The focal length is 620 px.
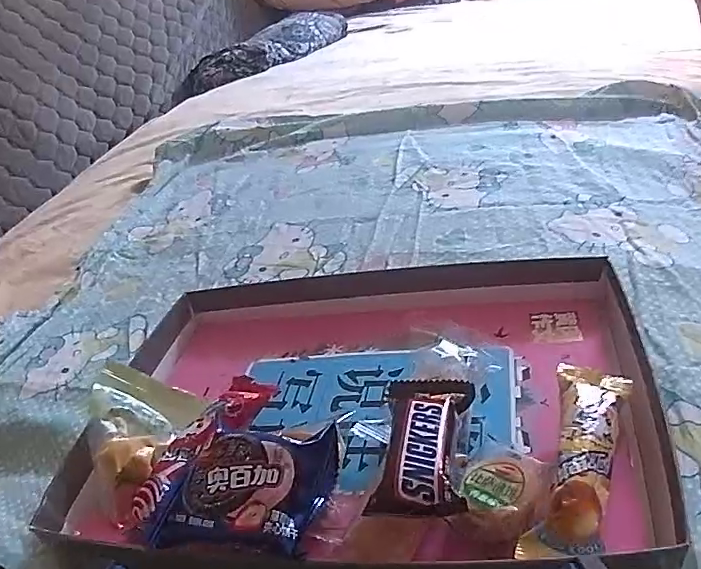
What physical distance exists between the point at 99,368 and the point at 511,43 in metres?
0.988

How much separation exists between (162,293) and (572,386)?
0.363m

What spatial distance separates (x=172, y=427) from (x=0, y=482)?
0.449ft

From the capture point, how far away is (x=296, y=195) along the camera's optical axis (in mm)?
632

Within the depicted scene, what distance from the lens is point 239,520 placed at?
0.228 meters

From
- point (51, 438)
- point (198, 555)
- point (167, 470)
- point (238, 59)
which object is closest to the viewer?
point (198, 555)

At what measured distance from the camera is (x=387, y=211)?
0.558 meters

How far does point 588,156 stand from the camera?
1.946 ft

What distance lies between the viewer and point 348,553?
236mm

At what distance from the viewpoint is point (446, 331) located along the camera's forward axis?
1.262 feet

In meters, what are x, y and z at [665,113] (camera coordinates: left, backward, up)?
(-0.381, -0.667, 0.226)

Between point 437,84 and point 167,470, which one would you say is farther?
point 437,84

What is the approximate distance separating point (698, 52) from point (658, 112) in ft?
1.356

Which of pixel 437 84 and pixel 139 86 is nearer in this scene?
pixel 437 84

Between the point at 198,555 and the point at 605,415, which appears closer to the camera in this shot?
the point at 198,555

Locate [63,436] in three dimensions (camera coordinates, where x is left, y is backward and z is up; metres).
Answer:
(0.191, -0.366, -0.094)

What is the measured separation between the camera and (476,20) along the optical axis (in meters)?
1.373

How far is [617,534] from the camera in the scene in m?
0.227

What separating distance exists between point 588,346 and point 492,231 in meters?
0.171

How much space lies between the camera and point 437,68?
99.6 centimetres

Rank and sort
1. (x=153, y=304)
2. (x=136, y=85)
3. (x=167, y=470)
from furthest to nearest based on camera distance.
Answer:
(x=136, y=85) → (x=153, y=304) → (x=167, y=470)

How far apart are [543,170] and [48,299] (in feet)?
1.640

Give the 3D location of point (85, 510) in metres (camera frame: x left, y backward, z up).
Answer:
(0.146, -0.297, -0.118)
